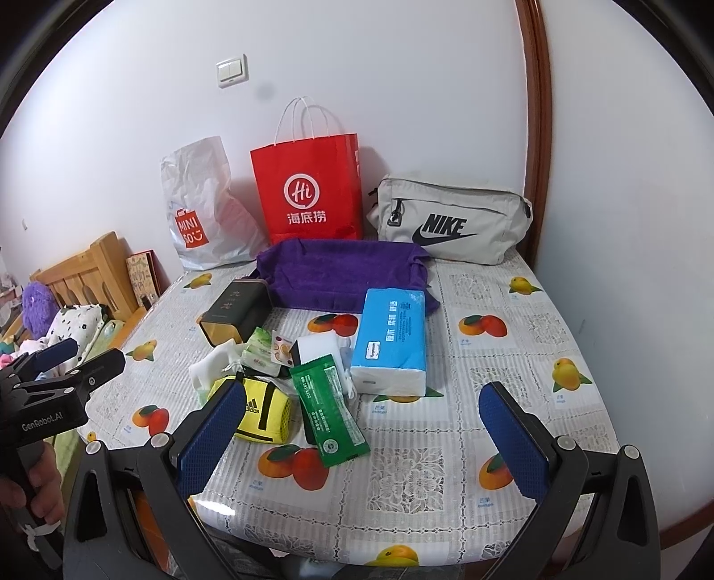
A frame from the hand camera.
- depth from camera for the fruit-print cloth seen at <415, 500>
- The camera is 0.221 meters from the fruit-print cloth seen at <415, 500>.
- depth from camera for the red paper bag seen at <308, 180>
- The camera is 0.554 meters from the red paper bag seen at <308, 180>.
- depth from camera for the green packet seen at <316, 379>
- The camera is 0.311 meters from the green packet seen at <316, 379>.
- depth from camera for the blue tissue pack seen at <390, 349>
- The camera is 0.319 meters from the blue tissue pack seen at <390, 349>.
